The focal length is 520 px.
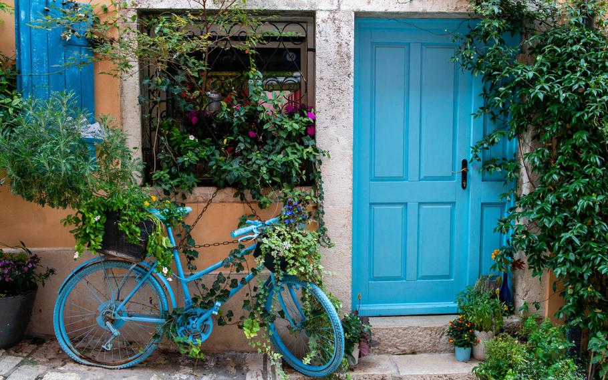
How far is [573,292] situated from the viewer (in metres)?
3.96

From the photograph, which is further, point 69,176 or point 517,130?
point 517,130

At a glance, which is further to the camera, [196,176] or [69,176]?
[196,176]

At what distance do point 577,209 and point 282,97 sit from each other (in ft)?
7.89

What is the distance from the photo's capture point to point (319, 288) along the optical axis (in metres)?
3.75

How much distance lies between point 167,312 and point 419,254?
7.09ft

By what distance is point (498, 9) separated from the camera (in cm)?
397

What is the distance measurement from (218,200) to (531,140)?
2.61 m

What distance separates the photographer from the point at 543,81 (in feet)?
12.8

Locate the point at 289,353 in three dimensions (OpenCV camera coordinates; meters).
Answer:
(-0.11, 1.26, 4.04)

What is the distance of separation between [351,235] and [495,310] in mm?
1313

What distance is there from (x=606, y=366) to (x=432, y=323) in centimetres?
127

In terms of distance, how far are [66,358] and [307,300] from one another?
186 centimetres

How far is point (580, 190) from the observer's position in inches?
153

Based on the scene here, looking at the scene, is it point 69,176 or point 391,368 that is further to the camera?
point 391,368

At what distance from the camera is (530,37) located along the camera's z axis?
13.9 ft

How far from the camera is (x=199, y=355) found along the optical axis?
384cm

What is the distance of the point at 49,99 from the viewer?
369 cm

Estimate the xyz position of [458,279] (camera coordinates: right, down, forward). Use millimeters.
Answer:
(1359, 784, 4605)

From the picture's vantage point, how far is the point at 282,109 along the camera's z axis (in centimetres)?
430

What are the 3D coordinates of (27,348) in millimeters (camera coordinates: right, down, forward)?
(-2095, 1201, 3965)
